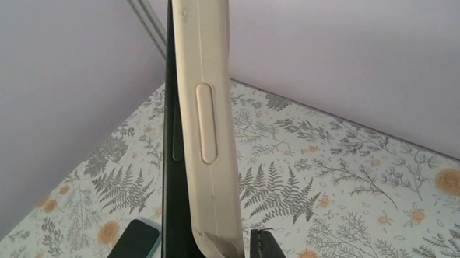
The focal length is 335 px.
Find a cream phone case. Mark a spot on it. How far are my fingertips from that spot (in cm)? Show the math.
Where the fingertips would meet: pixel (239, 252), depth ≈ 9.5 cm
Cream phone case: pixel (208, 100), depth ≈ 7.4 cm
Ahead = object depth − fingertip depth = 7.4 − 9.5 = -2.1 cm
Right of the fingertips ≈ -0.7 cm
Down from the fingertips ≈ -4.1 cm
Total distance = √(ahead² + right² + down²) = √((-2.1)² + (-0.7)² + (-4.1)²) = 4.7 cm
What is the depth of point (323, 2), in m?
0.40
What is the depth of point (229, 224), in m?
0.08
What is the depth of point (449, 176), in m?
0.43
